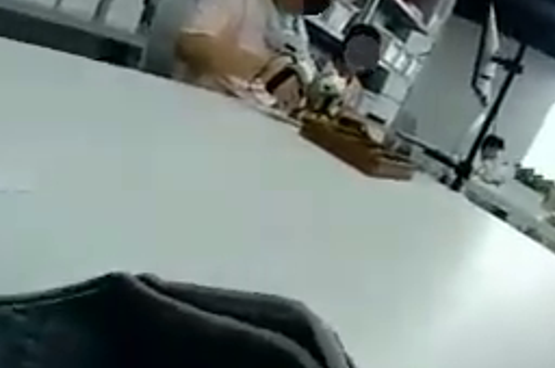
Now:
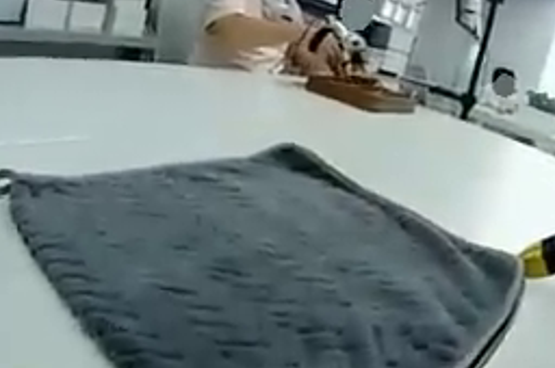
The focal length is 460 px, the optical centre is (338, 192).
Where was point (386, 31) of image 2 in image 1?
[384, 76]
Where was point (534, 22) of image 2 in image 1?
[532, 94]
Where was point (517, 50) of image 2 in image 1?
[510, 120]
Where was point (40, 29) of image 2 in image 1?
[28, 1]
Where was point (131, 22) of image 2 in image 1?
[125, 15]
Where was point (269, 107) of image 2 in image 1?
[250, 151]
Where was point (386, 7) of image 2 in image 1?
[390, 52]
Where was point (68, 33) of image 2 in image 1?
[56, 12]
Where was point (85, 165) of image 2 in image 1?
out of view
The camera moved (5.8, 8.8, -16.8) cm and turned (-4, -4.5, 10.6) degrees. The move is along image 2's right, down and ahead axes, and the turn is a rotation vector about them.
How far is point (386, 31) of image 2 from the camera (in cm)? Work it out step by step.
Match in image 1: (384, 76)
Lens distortion: too large to triangulate
Estimated depth ≈ 497.9 cm
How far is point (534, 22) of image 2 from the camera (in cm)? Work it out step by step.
Match in image 1: (532, 94)
Lens distortion: too large to triangulate
Estimated depth ≈ 527.8 cm
